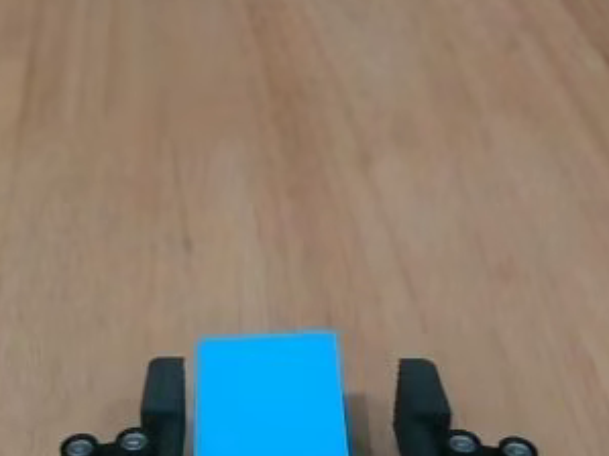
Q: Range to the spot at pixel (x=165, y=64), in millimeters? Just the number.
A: 283
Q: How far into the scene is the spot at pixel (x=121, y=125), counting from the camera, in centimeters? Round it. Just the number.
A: 26
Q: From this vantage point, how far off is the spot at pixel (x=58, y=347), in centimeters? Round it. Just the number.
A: 21
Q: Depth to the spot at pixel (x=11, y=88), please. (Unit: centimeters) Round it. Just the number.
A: 28
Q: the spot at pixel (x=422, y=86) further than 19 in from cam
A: No.
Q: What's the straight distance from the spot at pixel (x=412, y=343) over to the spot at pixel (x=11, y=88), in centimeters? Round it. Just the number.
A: 17
